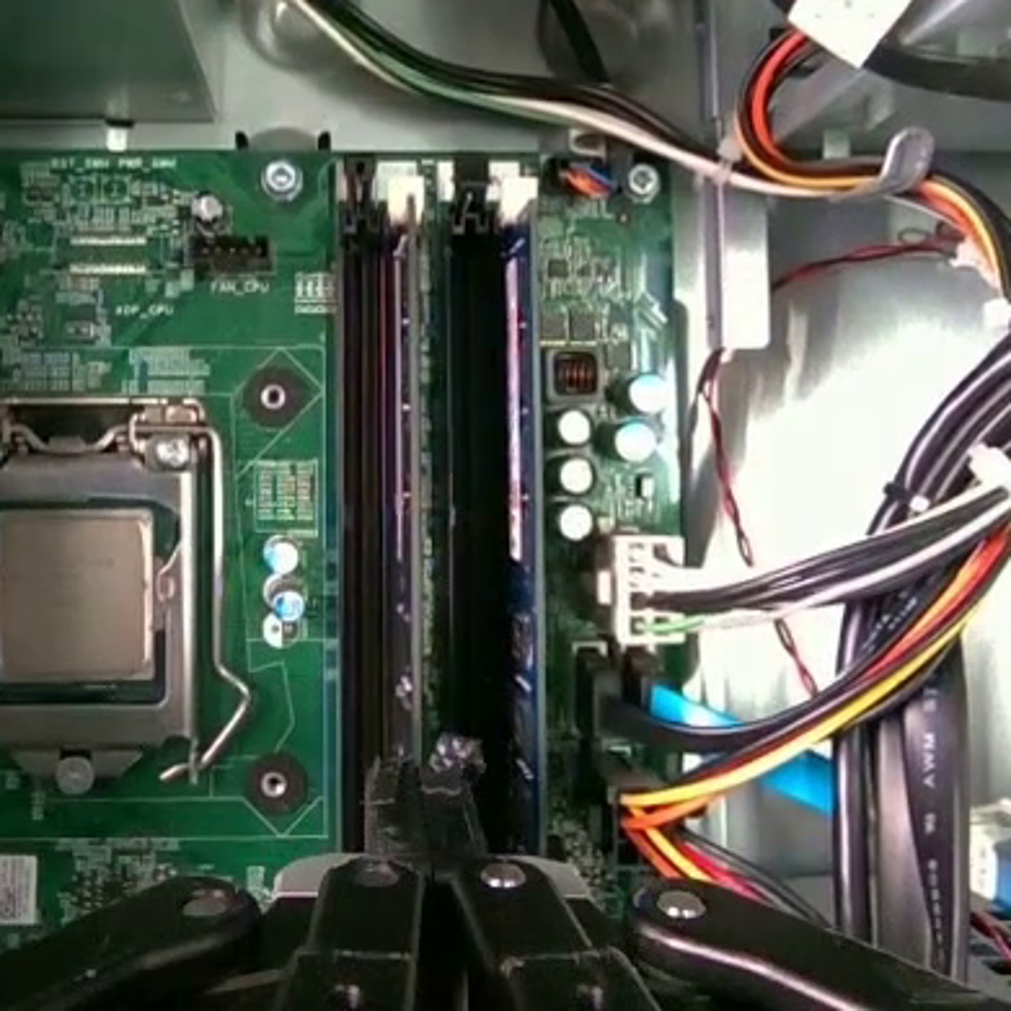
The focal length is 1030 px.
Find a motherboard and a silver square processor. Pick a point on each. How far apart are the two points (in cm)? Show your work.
Motherboard: at (24, 518), depth ≈ 19.5 cm
Silver square processor: at (76, 570), depth ≈ 19.4 cm
Gap across the image ≈ 1.4 cm
Depth gap = 19.5 - 19.4 = 0.1 cm
Total distance = √(gap across the image² + depth gap²) = √(1.4² + 0.1²) = 1.4 cm
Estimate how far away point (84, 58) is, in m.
0.182
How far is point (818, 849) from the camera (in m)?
0.208
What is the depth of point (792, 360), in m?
0.221
